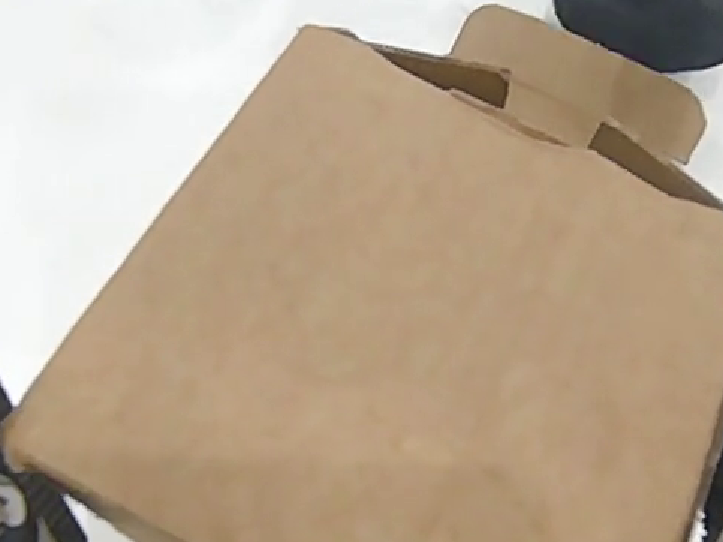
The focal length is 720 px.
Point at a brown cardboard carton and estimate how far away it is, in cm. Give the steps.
Position in the image: (397, 382)
Opposite edges: (157, 217), (696, 507)
Size in pixels = sqrt((696 - 157)**2 + (507 - 217)**2) = 612 px
Actual size ~ 8.1 cm
Depth = focal length * actual size / size in pixels = 720 * 8.1 / 612 = 9.5 cm
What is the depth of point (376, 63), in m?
0.114
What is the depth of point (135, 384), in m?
0.089
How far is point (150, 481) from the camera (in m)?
0.084
